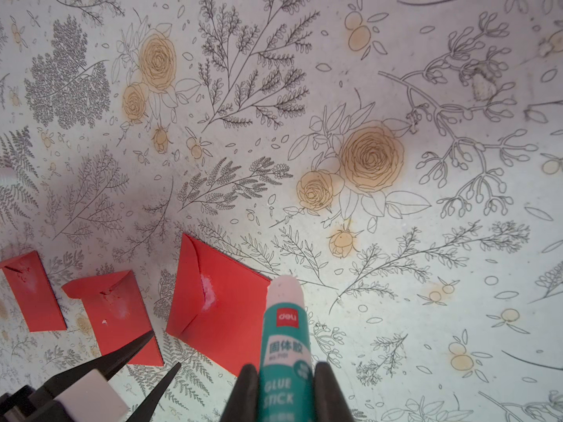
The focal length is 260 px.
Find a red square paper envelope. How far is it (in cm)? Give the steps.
Position in the image: (23, 268)
Opposite edges: (9, 259), (38, 331)
Apparent size = sqrt((38 - 9)**2 + (331 - 259)**2) = 78 px
Actual size ~ 11.0 cm
Distance from the camera = focal length * actual size / apparent size = 260 * 11.0 / 78 = 36.7 cm
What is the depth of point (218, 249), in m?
0.236
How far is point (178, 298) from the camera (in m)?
0.270
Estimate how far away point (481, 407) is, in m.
0.180
